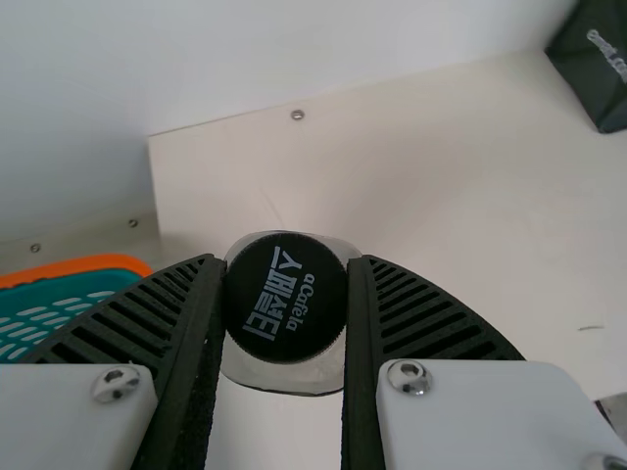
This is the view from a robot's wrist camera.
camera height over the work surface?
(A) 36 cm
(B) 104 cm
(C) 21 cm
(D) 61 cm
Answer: A
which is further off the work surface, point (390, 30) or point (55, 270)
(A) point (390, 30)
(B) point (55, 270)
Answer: A
